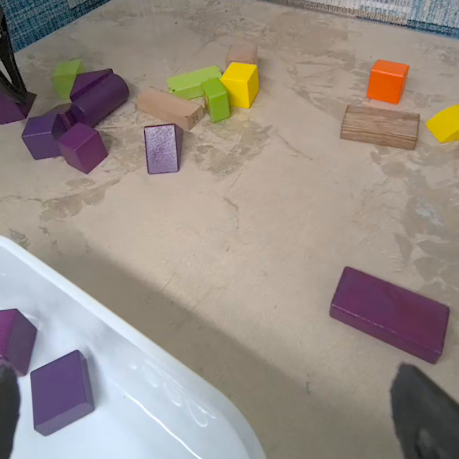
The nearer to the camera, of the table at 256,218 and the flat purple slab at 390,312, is the flat purple slab.
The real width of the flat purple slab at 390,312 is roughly 1.3 in.
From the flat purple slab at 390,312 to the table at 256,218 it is 4.4 in.
